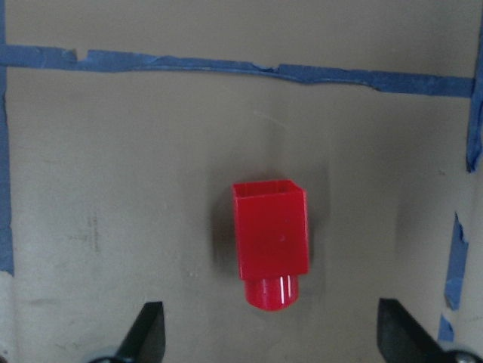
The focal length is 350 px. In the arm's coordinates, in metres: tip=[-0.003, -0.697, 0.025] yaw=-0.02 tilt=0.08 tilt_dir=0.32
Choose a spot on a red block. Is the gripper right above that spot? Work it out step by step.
Red block: pixel (270, 208)
Where the gripper would land: (268, 308)
Error right in the picture ~ 0.000 m
Error up in the picture ~ 0.047 m
Picture right, in the arm's axes = (cos(yaw), sin(yaw)) = (cos(-0.02), sin(-0.02)) = (1.000, -0.020)
Picture up, in the arm's axes = (-sin(yaw), cos(yaw)) = (0.020, 1.000)
Move = error right * picture right + error up * picture up = 0.000 * (1.000, -0.020) + 0.047 * (0.020, 1.000) = (0.001, 0.047) m
New position = tip + move = (-0.003, -0.697) + (0.001, 0.047) = (-0.002, -0.650) m
Length of the move = sqrt(0.001**2 + 0.047**2) = 0.047 m
Lined up (within 0.02 m)? 0.047 >= 0.02, so no
